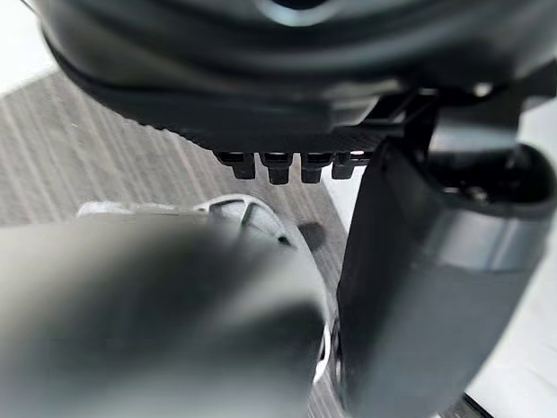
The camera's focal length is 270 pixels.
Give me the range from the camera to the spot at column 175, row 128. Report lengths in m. around 0.068 meters
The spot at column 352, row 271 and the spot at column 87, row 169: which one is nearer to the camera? the spot at column 352, row 271
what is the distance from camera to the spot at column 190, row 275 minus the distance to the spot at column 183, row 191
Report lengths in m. around -0.479 meters
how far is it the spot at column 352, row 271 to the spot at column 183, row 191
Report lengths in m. around 0.547 meters
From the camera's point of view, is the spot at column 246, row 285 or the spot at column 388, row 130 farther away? the spot at column 246, row 285
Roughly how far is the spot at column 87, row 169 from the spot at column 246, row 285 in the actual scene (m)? around 0.608 meters
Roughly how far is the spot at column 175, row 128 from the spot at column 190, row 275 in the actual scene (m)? around 0.045 meters
